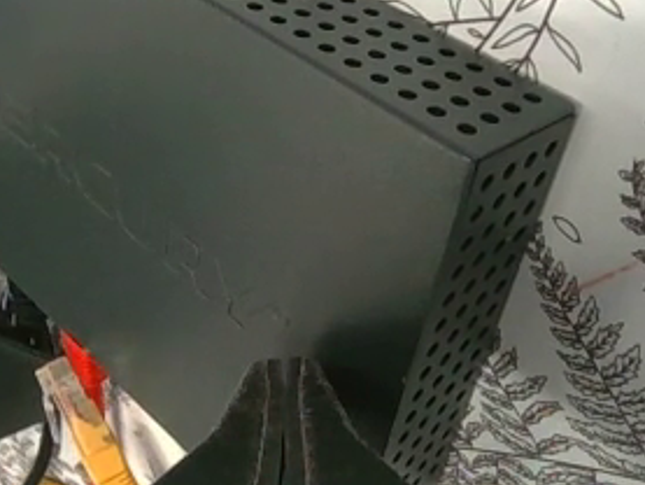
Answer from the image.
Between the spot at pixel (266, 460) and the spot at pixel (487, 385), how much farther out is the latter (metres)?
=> 0.060
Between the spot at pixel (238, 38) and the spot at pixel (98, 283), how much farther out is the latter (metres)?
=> 0.060
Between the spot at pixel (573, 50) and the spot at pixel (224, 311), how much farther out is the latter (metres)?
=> 0.033
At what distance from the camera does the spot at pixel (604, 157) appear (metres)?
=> 0.128
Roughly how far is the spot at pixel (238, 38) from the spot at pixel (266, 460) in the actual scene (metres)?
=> 0.061
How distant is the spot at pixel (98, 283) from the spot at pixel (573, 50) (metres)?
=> 0.109
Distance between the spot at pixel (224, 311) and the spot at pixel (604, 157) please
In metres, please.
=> 0.068
